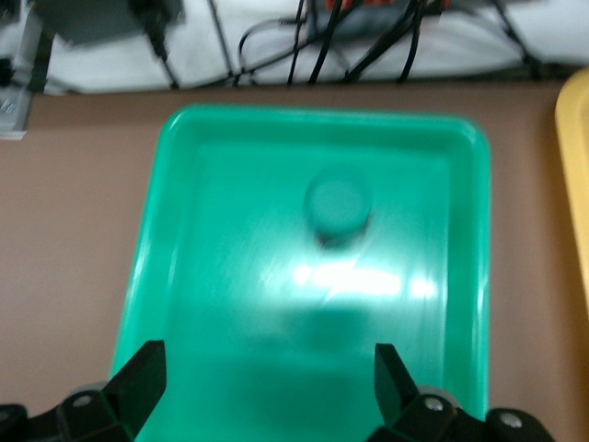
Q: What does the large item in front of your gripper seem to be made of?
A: It seems to be made of smooth, shiny plastic.
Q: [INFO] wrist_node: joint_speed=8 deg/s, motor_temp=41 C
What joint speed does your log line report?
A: The log line reports a joint speed of 8 deg/s.
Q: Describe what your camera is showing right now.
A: A green tray holding a small round green object sits on a brown surface, with black gripper fingers in front, dark cables behind and the edge of something yellow on the right.
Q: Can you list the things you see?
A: Green tray, round green object, black gripper fingers, cables, part of a yellow object, brown surface.
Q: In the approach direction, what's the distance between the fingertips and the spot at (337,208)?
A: 52 mm
